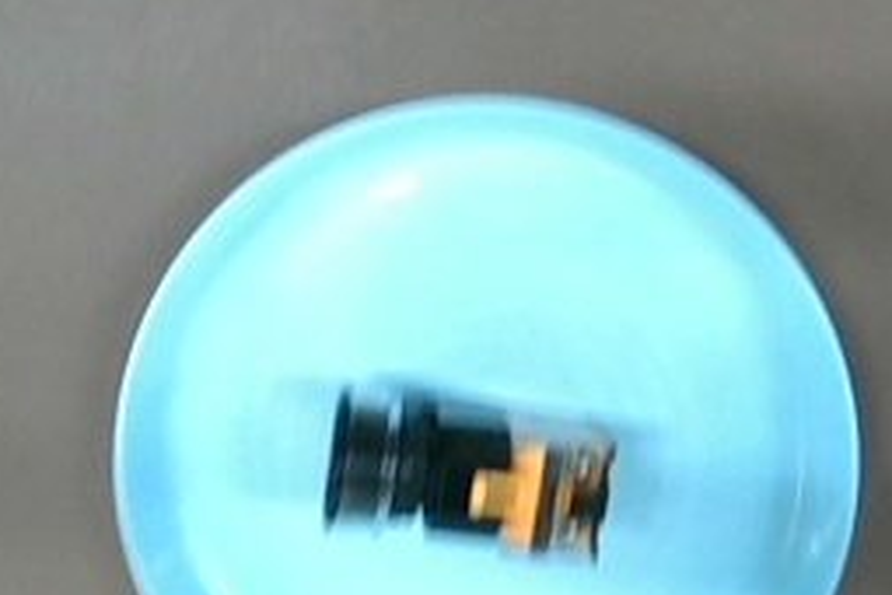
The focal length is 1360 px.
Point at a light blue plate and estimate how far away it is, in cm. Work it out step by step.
Location: (508, 253)
Endpoints: (117, 460), (855, 460)
Span in pixels = 855 − 117 = 738 px
True span ≈ 18.4 cm
Depth = focal length × true span ÷ span in pixels = 1360 × 18.4 ÷ 738 = 33.9 cm
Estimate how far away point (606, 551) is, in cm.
35.7
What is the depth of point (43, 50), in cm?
33.2
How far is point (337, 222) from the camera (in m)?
0.333
